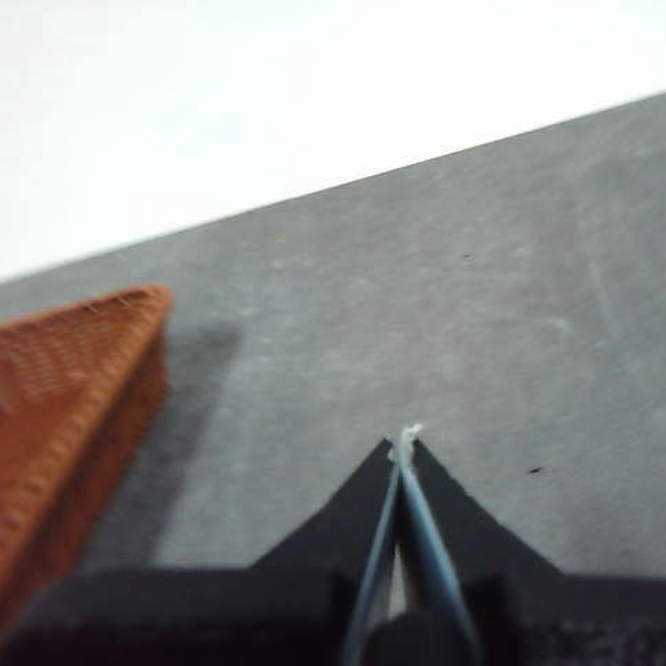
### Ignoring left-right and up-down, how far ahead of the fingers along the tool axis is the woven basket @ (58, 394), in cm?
about 30.2 centimeters

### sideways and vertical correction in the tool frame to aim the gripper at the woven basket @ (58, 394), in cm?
25.7 centimeters to the left, 14.0 centimeters down

